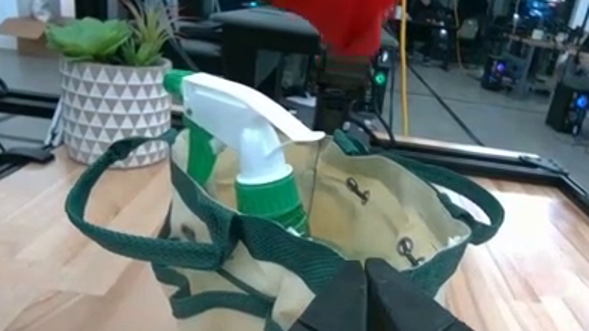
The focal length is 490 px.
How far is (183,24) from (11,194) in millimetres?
969

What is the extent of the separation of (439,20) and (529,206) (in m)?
5.718

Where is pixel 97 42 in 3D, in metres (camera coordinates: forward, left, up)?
(0.582, 0.227, 0.141)

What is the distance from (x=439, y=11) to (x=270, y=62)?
16.877 feet

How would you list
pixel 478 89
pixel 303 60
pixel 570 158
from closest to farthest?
1. pixel 303 60
2. pixel 570 158
3. pixel 478 89

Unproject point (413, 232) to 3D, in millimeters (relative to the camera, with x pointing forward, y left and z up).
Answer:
(257, -64, -36)

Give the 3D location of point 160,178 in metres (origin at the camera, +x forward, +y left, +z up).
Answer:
(0.599, 0.161, -0.016)

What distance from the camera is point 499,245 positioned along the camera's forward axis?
52.7cm

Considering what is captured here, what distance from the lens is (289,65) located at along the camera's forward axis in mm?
1443

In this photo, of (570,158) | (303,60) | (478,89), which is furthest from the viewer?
(478,89)

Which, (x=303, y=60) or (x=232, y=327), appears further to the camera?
(x=303, y=60)

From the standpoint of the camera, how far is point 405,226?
26.2 centimetres

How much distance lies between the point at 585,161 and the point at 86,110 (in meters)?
4.579

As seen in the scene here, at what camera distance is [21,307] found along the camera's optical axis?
35.0 cm

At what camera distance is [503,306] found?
0.415 meters

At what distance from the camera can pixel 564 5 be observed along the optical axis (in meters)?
5.250

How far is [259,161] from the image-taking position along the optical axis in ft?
0.747

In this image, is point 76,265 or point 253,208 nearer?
point 253,208

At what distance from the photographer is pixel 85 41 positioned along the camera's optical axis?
0.581 m

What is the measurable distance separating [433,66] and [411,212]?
246.76 inches

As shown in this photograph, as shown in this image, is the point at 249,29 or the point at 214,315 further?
the point at 249,29

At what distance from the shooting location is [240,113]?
22.7 cm

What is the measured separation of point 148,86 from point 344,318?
56.4 cm
